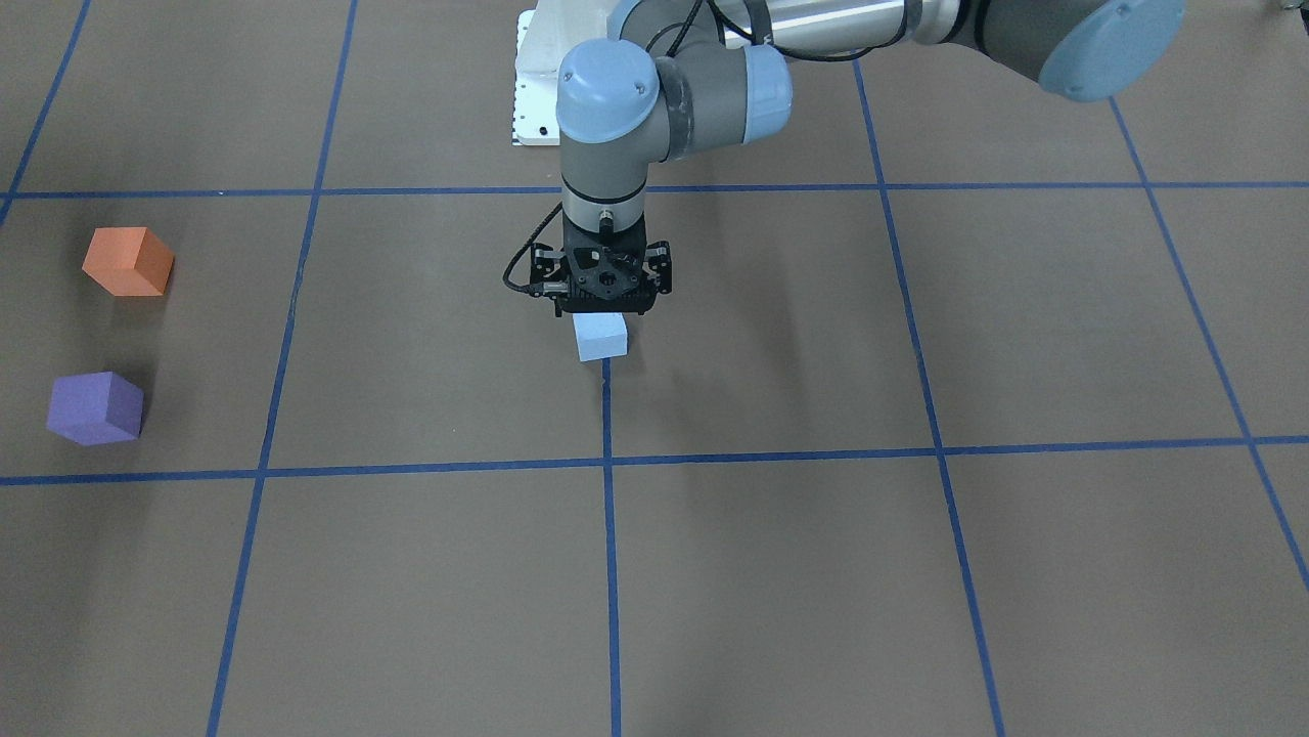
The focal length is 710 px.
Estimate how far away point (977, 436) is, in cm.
87.3
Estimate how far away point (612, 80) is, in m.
0.51
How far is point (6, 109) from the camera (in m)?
1.00
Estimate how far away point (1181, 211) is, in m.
1.03
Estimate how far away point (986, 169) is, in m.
1.06
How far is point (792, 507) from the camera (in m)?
0.82
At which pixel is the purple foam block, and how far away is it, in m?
(89, 409), 0.777 m
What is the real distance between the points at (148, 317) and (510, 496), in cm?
51.4
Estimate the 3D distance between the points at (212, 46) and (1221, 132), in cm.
155.6
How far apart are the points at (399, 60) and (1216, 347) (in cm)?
122.0
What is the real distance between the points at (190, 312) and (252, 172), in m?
0.22
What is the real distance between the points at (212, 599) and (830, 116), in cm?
101.8
